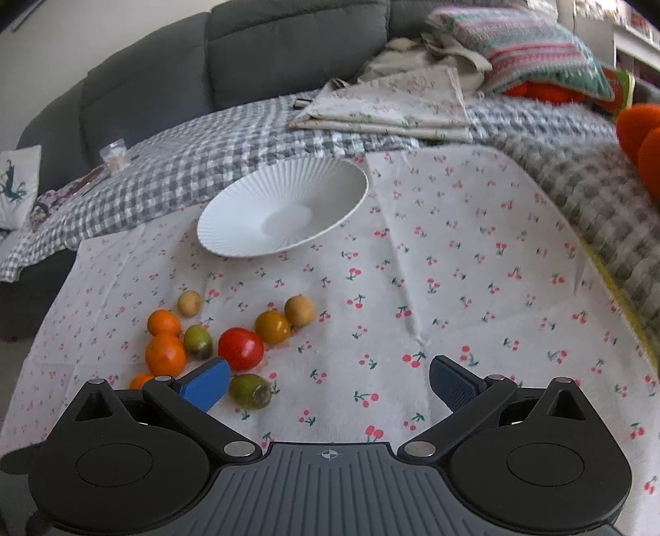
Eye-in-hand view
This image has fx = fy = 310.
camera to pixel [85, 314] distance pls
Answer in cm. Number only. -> 35.4
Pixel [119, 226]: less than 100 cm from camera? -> yes
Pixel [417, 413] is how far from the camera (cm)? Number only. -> 19.8
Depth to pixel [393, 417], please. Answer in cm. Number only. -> 20.0
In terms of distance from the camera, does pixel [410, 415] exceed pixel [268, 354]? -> no
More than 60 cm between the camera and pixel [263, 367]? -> no
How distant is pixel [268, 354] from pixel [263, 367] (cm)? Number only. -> 1.3
